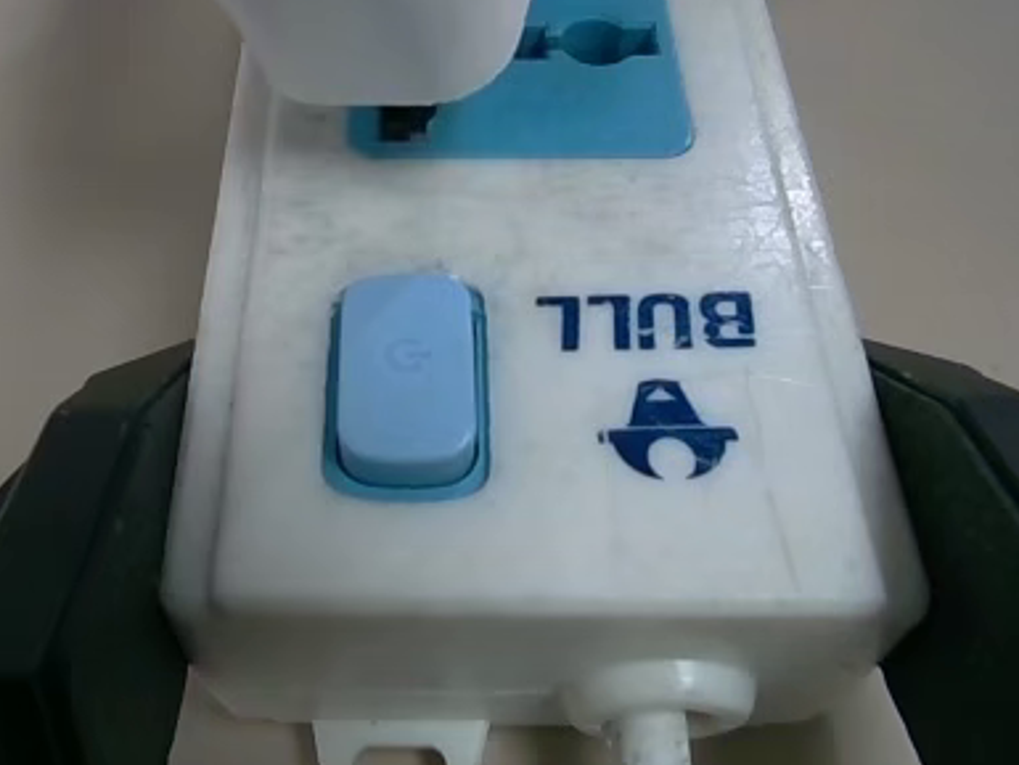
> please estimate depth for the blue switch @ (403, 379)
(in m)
The blue switch @ (403, 379) sits about 0.082m away.
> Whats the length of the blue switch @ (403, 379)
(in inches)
Estimated 0.7in.
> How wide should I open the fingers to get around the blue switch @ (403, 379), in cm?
That'd be about 1.3cm.
